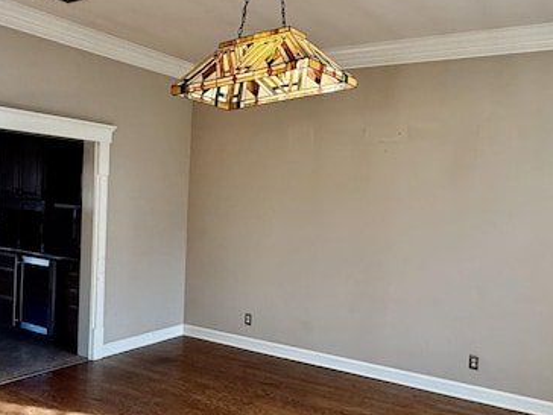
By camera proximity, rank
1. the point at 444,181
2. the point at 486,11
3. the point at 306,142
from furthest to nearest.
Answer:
1. the point at 306,142
2. the point at 444,181
3. the point at 486,11

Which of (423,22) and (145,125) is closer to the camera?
(423,22)

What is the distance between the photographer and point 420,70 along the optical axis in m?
4.19

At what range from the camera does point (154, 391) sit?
160 inches

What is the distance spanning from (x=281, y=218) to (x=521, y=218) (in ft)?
7.30

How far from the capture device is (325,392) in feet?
13.3

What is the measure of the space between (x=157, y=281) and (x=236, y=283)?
0.82 metres

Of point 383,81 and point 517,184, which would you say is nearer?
point 517,184

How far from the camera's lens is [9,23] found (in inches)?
161

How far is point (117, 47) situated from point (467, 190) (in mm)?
3309

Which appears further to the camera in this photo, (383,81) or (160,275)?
(160,275)

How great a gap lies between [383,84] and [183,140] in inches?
89.9

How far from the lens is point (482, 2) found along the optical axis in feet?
10.7

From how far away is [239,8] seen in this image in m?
3.71

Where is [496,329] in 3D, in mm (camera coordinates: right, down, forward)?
(1715, 950, 3766)

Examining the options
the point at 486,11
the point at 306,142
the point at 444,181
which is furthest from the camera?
the point at 306,142

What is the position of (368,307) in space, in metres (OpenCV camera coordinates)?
(0.82, 0.89, 4.43)

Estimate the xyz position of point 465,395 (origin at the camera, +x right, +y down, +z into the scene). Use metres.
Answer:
(1.53, 1.52, 3.91)

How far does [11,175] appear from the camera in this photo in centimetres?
613

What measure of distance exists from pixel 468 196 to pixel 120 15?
120 inches

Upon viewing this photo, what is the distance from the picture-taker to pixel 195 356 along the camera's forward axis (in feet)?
16.3

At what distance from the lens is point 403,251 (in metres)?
4.24

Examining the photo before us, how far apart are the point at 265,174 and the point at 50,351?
2.64 metres
